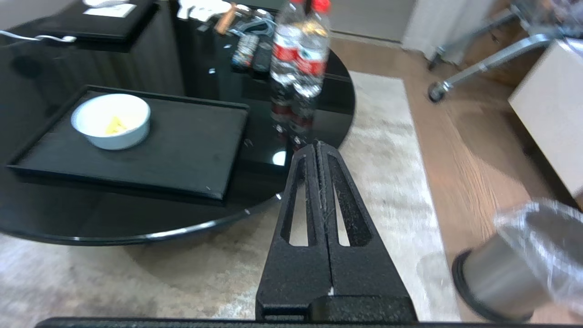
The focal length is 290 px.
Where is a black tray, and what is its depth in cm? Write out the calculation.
Location: (179, 163)
Edge pixels: (38, 131), (236, 155)
Size in pixels = sqrt((236 - 38)**2 + (155 - 131)**2) = 199 px
Physical size ~ 35.9 cm
Depth = focal length * physical size / size in pixels = 290 * 35.9 / 199 = 52.3 cm
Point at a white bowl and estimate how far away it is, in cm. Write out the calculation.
Location: (94, 114)
Edge pixels: (71, 121), (149, 121)
Size in pixels = 149 - 71 = 78 px
Physical size ~ 13.2 cm
Depth = focal length * physical size / size in pixels = 290 * 13.2 / 78 = 49.1 cm
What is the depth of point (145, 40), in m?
0.82
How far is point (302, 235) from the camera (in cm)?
94.8
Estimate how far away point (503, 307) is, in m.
0.80
